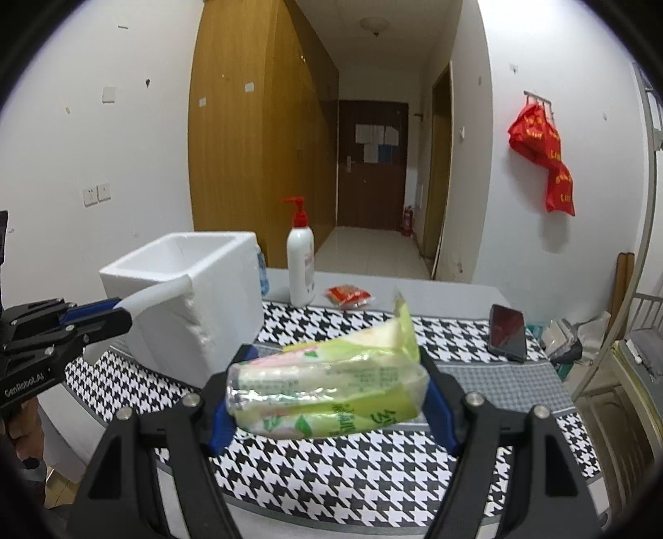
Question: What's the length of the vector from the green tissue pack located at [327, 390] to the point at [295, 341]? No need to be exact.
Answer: Roughly 0.32 metres.

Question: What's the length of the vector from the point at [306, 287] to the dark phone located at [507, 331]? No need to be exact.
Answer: Roughly 0.38 metres.

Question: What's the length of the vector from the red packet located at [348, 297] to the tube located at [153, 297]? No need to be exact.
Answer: Roughly 0.35 metres.

